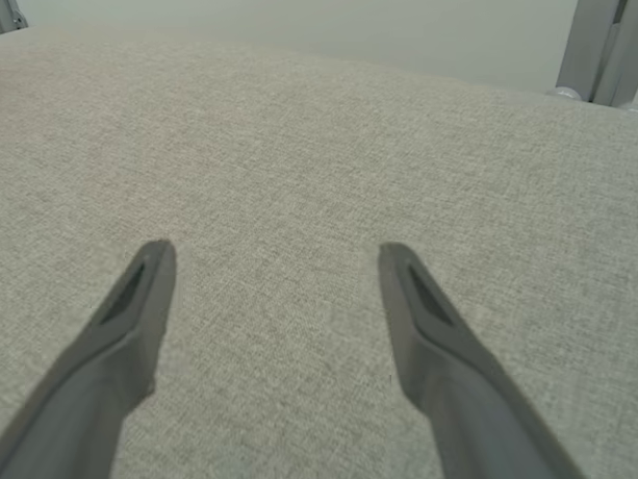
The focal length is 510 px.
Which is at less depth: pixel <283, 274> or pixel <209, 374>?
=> pixel <209, 374>
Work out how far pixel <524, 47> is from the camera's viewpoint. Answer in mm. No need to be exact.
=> 558 mm
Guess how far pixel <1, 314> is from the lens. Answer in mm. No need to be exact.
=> 176 mm
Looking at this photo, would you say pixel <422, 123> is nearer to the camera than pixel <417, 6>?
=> yes
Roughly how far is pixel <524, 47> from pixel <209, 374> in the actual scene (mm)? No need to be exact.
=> 531 mm
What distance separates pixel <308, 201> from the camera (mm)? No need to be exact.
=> 217 mm
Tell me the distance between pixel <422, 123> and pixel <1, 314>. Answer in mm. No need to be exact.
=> 212 mm
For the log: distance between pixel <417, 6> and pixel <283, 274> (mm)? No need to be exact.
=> 494 mm
